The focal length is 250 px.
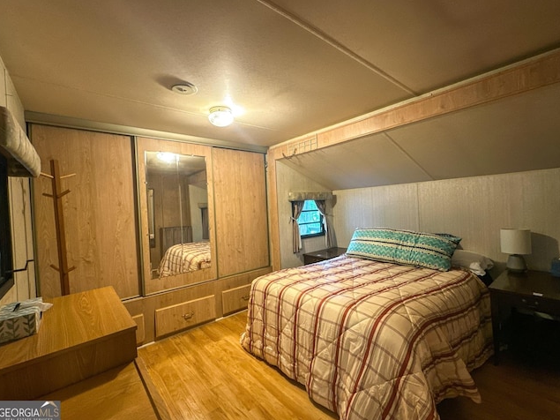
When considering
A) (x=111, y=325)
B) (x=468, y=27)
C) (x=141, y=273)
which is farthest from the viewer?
(x=141, y=273)

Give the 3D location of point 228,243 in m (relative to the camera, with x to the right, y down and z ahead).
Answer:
(-0.66, 0.44, 3.21)

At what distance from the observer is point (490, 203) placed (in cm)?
260

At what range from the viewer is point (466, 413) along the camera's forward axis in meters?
1.56

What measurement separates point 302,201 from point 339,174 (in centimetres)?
68

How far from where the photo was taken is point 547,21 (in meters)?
1.26

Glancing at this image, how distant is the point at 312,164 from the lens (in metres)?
3.47

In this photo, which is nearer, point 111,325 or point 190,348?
point 111,325

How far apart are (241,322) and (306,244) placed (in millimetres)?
1485

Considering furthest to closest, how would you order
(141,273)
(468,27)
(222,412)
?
(141,273)
(222,412)
(468,27)

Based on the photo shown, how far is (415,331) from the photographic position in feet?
4.68

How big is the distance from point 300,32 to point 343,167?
218cm

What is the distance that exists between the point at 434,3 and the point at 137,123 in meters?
2.48

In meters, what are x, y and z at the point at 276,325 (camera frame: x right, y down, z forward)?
(-0.03, 0.96, 2.08)

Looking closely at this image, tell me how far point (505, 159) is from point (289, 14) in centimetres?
240

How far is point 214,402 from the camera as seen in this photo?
176 cm

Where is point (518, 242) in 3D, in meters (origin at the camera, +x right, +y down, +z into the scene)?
(2.11, 0.29, 2.21)

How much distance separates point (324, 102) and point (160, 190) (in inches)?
74.5

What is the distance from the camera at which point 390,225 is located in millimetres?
3396

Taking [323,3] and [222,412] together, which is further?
[222,412]

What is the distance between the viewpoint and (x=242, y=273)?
3.33 metres

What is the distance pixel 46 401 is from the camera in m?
0.80

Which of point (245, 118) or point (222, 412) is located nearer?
point (222, 412)
